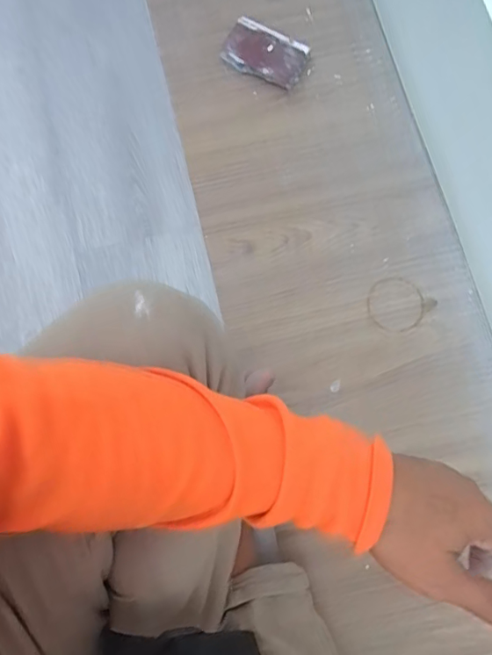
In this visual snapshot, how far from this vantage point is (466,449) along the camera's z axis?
21.07 inches

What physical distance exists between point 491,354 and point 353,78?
0.38 meters

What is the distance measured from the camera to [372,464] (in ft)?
1.01

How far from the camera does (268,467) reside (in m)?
0.29

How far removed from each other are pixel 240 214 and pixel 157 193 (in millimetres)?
107

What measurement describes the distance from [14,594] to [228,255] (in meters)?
0.39

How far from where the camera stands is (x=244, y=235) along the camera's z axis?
1.931 feet

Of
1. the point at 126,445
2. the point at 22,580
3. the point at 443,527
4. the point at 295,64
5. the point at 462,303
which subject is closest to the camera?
the point at 126,445

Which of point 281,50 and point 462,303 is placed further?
point 281,50

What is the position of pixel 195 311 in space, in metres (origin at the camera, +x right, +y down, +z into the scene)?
(-0.036, -0.012, 0.359)

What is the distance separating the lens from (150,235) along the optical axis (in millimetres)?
603

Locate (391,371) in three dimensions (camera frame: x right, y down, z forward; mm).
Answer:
(162, 49, 555)

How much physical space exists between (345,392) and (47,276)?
1.188 ft

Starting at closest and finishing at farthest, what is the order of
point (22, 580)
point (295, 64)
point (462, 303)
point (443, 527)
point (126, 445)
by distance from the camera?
point (126, 445) < point (443, 527) < point (22, 580) < point (462, 303) < point (295, 64)

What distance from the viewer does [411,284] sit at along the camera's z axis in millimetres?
575

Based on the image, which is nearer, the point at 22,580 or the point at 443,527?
the point at 443,527

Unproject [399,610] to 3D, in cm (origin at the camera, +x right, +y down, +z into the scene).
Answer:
(15.6, 28.8, 50.6)

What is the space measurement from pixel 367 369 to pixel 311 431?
0.845 feet

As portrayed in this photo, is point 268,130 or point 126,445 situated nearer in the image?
point 126,445

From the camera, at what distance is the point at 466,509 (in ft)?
1.02

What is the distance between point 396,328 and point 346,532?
311mm

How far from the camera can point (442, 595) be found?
0.982 feet

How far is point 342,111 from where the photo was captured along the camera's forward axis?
24.12 inches
